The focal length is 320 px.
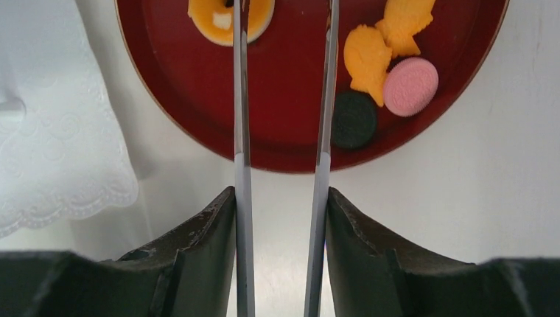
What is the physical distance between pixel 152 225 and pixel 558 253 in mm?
373

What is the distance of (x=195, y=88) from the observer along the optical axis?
0.291m

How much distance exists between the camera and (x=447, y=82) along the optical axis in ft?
0.811

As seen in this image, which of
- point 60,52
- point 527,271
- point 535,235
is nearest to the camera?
point 527,271

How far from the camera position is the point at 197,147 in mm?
303

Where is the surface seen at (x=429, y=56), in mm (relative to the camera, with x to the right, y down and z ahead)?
(120, -82, 251)

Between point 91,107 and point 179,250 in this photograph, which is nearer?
point 179,250

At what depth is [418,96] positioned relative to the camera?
0.805 feet

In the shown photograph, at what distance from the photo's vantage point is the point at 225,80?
0.934ft

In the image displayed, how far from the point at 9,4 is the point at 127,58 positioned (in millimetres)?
124

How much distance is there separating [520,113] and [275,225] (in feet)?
0.748

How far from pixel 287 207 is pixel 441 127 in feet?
0.495

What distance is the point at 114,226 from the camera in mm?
335

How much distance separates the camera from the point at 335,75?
261mm

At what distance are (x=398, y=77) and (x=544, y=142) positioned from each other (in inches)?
5.22

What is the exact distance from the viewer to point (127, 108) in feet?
1.012

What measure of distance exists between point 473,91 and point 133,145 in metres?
0.310

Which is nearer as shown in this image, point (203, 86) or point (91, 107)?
point (203, 86)

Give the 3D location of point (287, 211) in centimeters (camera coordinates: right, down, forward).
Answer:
(0.7, 4.9, 29.9)

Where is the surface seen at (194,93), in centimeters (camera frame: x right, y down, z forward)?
(-7.8, -6.0, 29.1)

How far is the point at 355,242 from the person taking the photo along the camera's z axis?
85mm

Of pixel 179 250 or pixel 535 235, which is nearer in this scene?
pixel 179 250

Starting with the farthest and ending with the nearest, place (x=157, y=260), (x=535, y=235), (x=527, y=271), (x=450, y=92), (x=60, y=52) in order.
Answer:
(x=60, y=52), (x=535, y=235), (x=450, y=92), (x=157, y=260), (x=527, y=271)
